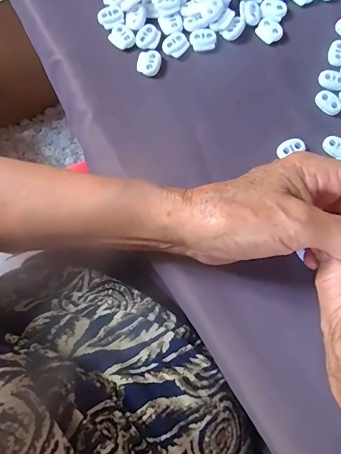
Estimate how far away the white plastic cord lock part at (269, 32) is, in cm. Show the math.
Edges: (259, 23), (280, 39)
Real size ≈ 2.3 cm
Size in the image = sqrt((280 - 259)^2 + (39 - 23)^2) = 26 px
Focal length ≈ 360 px
Depth = focal length * real size / size in the image = 360 * 2.3 / 26 = 31.8 cm
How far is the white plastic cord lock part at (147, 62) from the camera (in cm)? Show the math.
Edges: (149, 50), (149, 77)
Real size ≈ 2.3 cm
Size in the image = 77 - 50 = 27 px
Depth = focal length * real size / size in the image = 360 * 2.3 / 27 = 30.7 cm
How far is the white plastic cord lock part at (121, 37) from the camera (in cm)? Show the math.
Edges: (112, 29), (132, 46)
Real size ≈ 2.3 cm
Size in the image = sqrt((132 - 112)^2 + (46 - 29)^2) = 26 px
Depth = focal length * real size / size in the image = 360 * 2.3 / 26 = 31.8 cm
